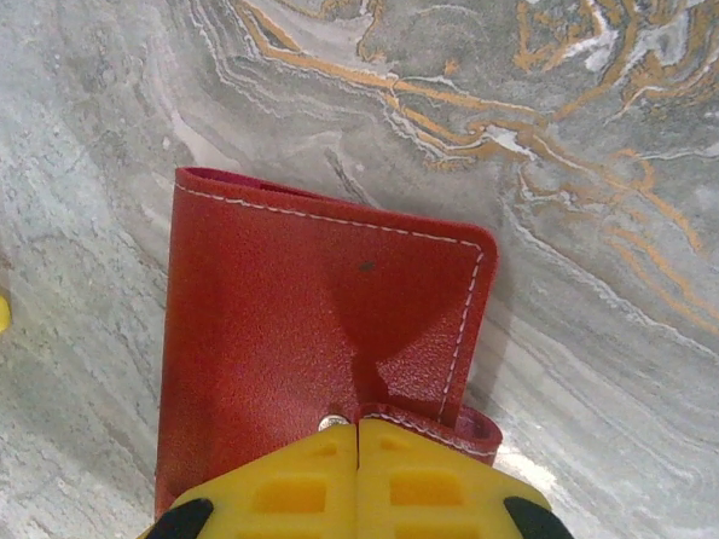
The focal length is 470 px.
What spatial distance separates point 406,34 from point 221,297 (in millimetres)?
70

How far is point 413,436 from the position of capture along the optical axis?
8.3cm

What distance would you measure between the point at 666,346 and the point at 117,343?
144 millimetres

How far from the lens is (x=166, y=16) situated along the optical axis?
0.12m

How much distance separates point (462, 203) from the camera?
4.10 inches

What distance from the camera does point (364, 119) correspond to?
106 mm

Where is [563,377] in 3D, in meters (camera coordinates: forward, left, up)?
(0.105, -0.046, -0.024)

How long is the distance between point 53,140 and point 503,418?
143 millimetres

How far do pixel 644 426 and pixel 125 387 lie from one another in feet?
0.46

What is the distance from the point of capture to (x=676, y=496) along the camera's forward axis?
0.10 meters

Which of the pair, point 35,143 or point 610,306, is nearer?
point 610,306

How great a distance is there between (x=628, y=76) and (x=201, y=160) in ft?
0.32

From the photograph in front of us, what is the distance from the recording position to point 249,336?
10.6 cm

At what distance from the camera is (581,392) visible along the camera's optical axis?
0.10 m

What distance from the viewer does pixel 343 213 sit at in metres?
0.10

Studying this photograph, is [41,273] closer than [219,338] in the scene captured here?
No

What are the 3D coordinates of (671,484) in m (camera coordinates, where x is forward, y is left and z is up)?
(0.103, -0.068, -0.047)

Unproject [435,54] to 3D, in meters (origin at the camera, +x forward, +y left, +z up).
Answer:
(0.099, -0.016, 0.045)

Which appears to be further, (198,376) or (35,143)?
(35,143)

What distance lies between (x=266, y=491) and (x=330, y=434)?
0.056 feet

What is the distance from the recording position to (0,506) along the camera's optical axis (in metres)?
0.18
